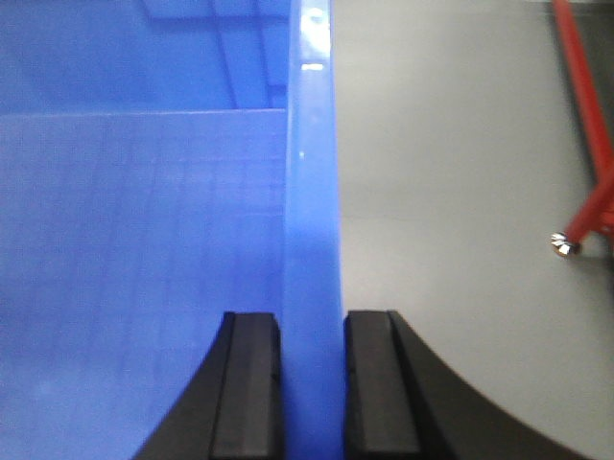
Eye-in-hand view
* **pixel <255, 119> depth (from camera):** 34 centimeters.
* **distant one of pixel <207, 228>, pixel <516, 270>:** Pixel <516, 270>.
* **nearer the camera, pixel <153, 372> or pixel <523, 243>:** Pixel <153, 372>.
